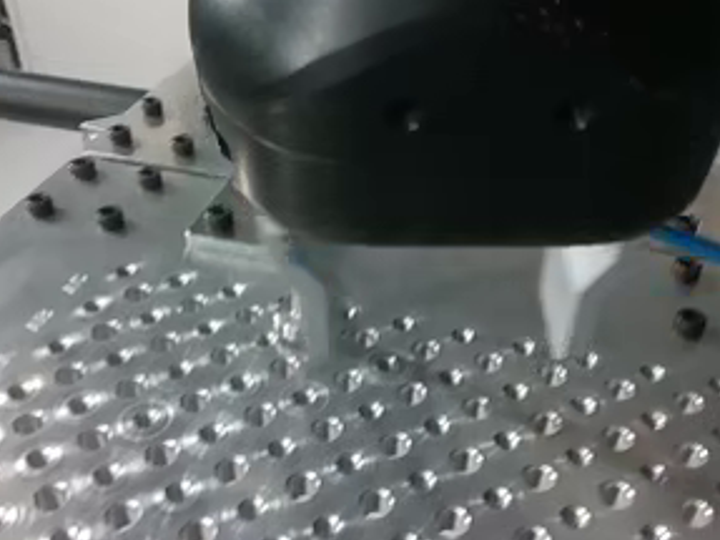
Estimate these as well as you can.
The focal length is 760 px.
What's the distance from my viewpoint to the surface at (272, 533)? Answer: 18.9 cm
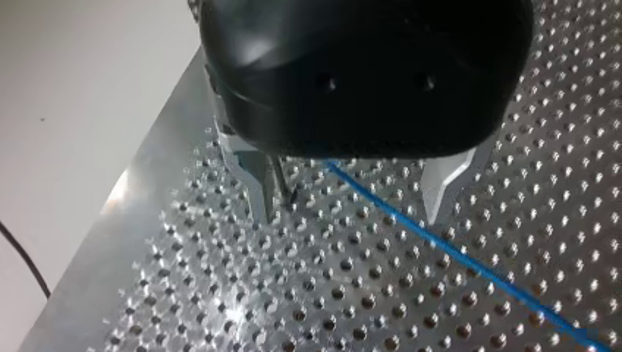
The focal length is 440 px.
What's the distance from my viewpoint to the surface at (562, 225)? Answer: 29.8 cm
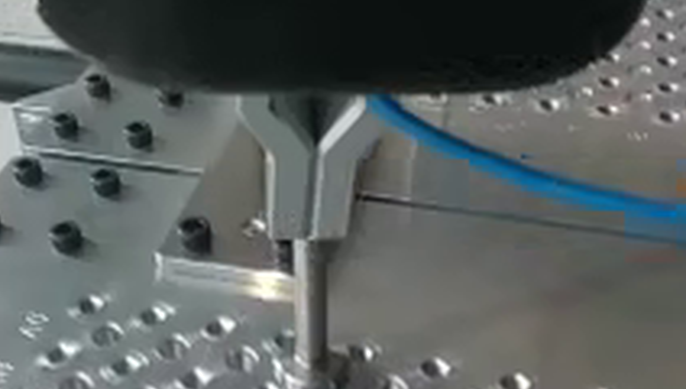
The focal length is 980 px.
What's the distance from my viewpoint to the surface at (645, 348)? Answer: 27.2 cm
